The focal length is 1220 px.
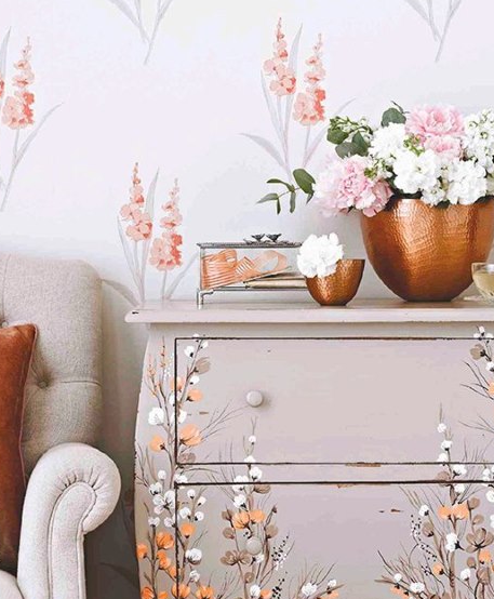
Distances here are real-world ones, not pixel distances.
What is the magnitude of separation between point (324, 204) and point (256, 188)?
0.79 feet

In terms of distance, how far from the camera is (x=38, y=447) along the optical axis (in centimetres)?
233

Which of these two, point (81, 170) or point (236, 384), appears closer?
point (236, 384)

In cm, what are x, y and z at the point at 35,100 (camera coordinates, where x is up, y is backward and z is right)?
(41, -253, -43)

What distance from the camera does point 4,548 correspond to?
212 centimetres

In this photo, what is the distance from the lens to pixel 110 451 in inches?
99.6

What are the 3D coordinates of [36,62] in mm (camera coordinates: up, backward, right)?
(483, -2525, -430)

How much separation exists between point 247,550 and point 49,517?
0.38 m

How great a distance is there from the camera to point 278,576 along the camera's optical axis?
208 centimetres

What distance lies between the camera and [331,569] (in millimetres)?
2078

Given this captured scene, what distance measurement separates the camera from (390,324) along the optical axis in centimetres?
210

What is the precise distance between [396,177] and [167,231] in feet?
1.75

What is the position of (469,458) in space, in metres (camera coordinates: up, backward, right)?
(-0.28, -2.10, 0.38)

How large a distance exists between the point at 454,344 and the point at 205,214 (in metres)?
0.67

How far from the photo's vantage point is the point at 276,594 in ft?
6.82

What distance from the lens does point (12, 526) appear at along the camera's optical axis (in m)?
2.15

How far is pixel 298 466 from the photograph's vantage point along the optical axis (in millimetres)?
2088

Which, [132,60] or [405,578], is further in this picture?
[132,60]

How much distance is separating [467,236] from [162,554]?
0.80 m

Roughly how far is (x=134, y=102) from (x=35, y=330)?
20.9 inches
